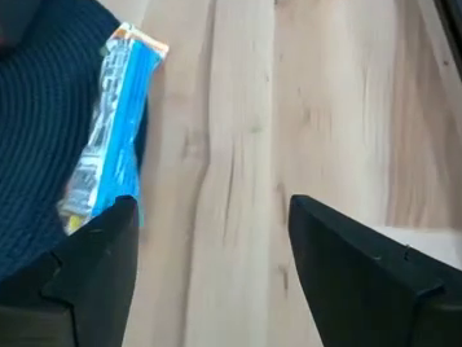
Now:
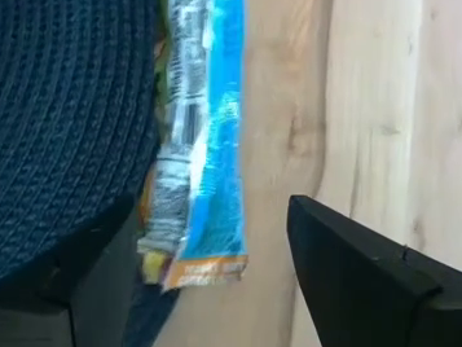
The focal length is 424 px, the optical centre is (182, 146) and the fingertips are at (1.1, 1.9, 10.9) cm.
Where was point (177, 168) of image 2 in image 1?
[90, 160]
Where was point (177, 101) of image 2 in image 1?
[96, 126]
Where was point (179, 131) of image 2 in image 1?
[92, 140]
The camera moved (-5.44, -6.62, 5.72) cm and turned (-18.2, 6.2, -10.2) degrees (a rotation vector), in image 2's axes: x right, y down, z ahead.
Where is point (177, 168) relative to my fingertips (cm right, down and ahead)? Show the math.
Same point in image 1: (90, 160)
Lens distortion: small
Without the rotation = (90, 160) rotated by (18.2, -6.2, 10.2) degrees = (46, -2)
Shift in y = -2 - 168 = -170 px
Pixels from centre = -2 - 146 = -148 px
Depth = (focal length * move down - pixels from centre * move ahead) / shift = (424 * (-6.62) - (-148) * 5.72) / (-170) = (-2806.88 - (-846.56)) / (-170) = -1960.32 / (-170) = 11.5 cm
Right of the camera = (x - centre x) * depth / focal length = (177 - 182) * 11.5 / 424 = -0.1 cm
Down from the camera = (y - centre y) * depth / focal length = (168 - 146) * 11.5 / 424 = 0.6 cm
Offset = (right, down, depth) - fingertips = (-0.1, 0.6, 11.5) - (1.1, 1.9, 10.9) = (-1.2, -1.3, 0.6) cm
Would the fingertips close on that exact spot? maybe
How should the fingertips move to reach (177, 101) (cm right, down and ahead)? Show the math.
Same point in image 1: (96, 126)
Lens distortion: small
Without the rotation = (96, 126) rotated by (18.2, -6.2, 10.2) degrees = (57, -40)
Shift in y = -40 - 101 = -141 px
Pixels from centre = -40 - 146 = -186 px
Depth = (focal length * move down - pixels from centre * move ahead) / shift = (424 * (-6.62) - (-186) * 5.72) / (-141) = (-2806.88 - (-1063.92)) / (-141) = -1742.96 / (-141) = 12.4 cm
Right of the camera = (x - centre x) * depth / focal length = (177 - 182) * 12.4 / 424 = -0.1 cm
Down from the camera = (y - centre y) * depth / focal length = (101 - 146) * 12.4 / 424 = -1.3 cm
Offset = (right, down, depth) - fingertips = (-0.1, -1.3, 12.4) - (1.1, 1.9, 10.9) = (-1.2, -3.2, 1.5) cm
Would the fingertips close on that exact spot? no
